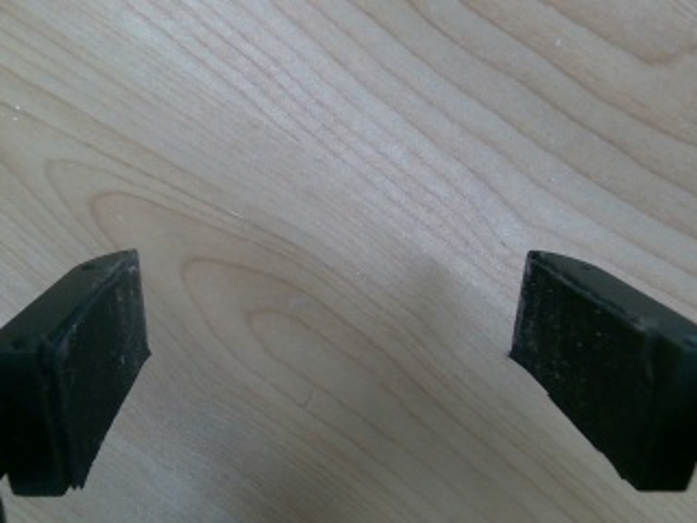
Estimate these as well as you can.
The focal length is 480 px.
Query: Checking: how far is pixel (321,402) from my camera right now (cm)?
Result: About 12.8 cm.
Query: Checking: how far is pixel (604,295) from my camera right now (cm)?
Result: About 8.1 cm.
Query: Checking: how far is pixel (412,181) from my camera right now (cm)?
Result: About 12.8 cm.
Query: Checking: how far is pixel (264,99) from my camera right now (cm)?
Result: About 12.3 cm.
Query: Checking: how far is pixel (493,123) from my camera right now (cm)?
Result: About 13.0 cm.
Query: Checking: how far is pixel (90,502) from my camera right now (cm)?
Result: About 12.3 cm.
